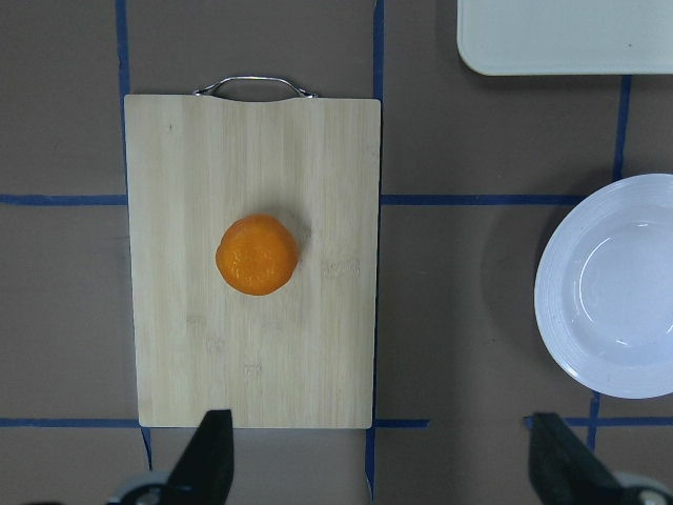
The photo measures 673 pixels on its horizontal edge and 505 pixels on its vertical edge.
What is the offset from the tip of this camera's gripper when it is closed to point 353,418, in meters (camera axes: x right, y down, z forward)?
(0.003, 0.116, 0.356)

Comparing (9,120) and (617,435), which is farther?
(617,435)

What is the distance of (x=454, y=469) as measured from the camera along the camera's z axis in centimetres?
53.6

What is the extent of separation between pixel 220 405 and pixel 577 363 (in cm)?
36.7

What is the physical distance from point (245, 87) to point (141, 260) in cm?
19.9

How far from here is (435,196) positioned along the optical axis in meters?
0.488

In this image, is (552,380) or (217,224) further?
(552,380)

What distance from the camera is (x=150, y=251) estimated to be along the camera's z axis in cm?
48.7

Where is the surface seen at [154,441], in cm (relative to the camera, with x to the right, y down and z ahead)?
(-20.0, 20.2, 52.6)

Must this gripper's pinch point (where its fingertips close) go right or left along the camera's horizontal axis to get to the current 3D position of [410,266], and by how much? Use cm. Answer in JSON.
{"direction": "right", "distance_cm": 6.1}

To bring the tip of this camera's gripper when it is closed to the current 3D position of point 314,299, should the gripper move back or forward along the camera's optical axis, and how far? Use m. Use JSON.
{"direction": "forward", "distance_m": 0.336}

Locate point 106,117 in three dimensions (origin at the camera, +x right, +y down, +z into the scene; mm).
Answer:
(-225, -133, 471)

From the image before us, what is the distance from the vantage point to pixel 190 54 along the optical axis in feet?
1.516

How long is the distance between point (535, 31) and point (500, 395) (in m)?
0.368

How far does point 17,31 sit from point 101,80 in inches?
3.51

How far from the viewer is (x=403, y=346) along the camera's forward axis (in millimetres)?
513

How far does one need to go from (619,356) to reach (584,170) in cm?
19.3

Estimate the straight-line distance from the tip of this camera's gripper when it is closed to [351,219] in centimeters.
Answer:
33.7

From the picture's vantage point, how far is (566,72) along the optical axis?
46.5 cm

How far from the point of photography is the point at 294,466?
20.98 inches

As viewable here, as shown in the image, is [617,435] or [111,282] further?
[617,435]

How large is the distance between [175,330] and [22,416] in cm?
19.7

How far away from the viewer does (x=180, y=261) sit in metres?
0.489

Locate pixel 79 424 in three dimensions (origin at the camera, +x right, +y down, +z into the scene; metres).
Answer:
(-0.279, 0.183, 0.523)

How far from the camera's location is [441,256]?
19.60 inches
